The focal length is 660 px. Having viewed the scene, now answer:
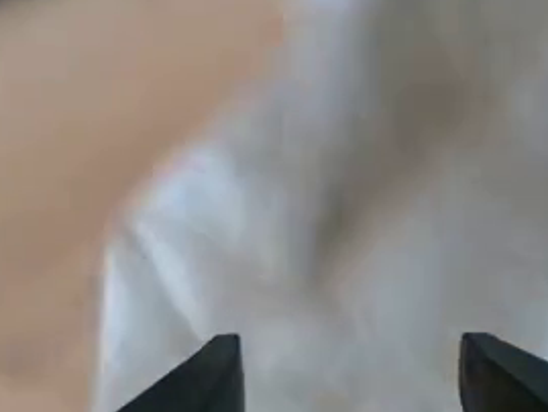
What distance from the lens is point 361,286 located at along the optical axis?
0.40m

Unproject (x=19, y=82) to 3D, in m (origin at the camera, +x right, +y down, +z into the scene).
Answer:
(-0.148, -0.071, 0.393)

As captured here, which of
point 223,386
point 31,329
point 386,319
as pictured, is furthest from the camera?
point 386,319

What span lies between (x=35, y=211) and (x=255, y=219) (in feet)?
0.41

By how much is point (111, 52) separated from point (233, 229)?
5.60 inches

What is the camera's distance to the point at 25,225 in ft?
1.14

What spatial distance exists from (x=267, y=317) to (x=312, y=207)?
0.08 meters

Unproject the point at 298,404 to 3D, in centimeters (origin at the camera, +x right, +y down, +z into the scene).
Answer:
(1.3, 10.6, 34.4)

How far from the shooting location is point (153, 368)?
0.33 meters

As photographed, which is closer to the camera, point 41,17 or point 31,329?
point 31,329

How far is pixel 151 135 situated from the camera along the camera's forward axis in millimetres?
406

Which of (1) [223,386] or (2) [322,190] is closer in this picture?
(1) [223,386]

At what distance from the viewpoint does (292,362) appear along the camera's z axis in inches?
14.00

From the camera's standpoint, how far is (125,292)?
34.6 cm

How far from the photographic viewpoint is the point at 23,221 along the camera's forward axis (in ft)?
1.14

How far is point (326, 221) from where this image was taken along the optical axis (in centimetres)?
41.4

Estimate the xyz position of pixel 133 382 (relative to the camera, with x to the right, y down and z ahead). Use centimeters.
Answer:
(-6.9, 8.7, 32.2)

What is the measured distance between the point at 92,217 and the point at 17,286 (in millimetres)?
56

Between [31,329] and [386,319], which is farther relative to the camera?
[386,319]

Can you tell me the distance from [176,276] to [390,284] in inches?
5.19

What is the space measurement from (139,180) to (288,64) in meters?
0.15

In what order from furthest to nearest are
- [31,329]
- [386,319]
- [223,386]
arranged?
[386,319] → [31,329] → [223,386]

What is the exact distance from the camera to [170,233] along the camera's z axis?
0.37 m
